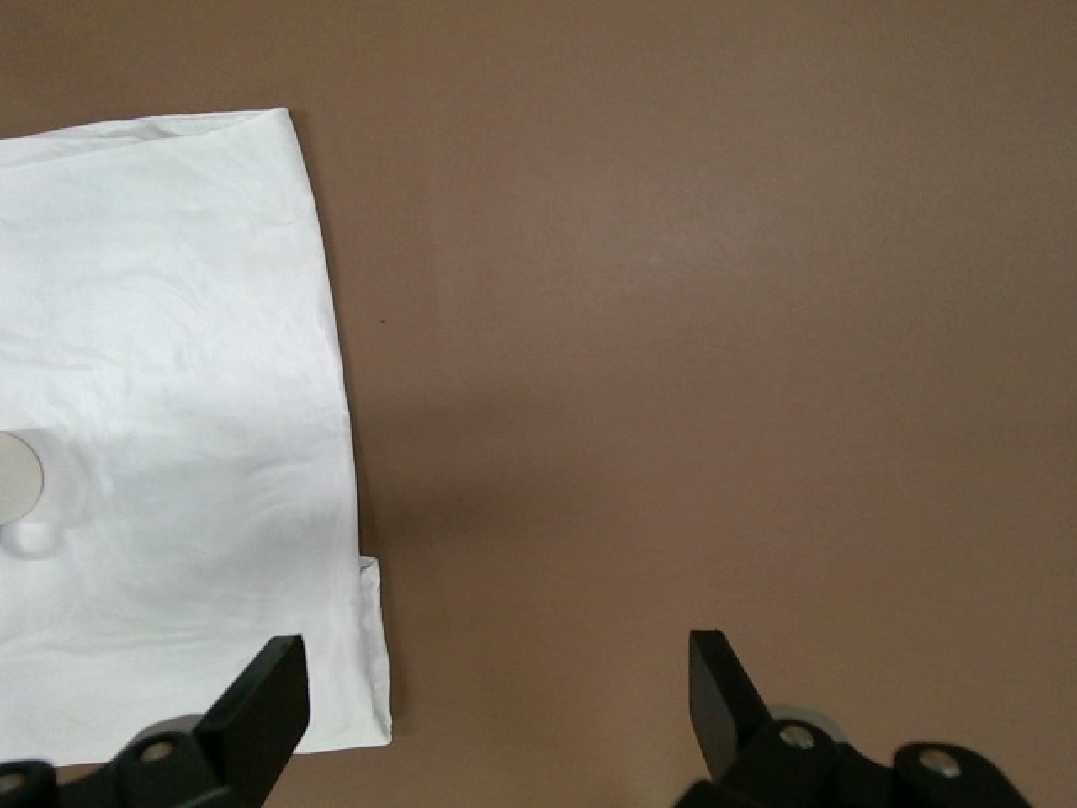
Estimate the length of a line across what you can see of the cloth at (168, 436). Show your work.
Actual span: about 30.5 cm
Endpoints: (29, 443), (348, 428)
Span in pixels = sqrt((348 - 29)^2 + (443 - 428)^2) = 319 px
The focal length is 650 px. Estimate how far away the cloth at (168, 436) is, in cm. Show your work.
Distance from the camera = focal length * actual span / span in pixels = 650 * 30.5 / 319 = 62.1 cm
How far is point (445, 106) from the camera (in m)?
0.561
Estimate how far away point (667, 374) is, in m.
0.591
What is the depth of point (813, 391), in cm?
58.9
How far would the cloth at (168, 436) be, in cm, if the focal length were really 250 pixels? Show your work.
Distance from the camera = focal length * actual span / span in pixels = 250 * 30.5 / 319 = 23.9 cm
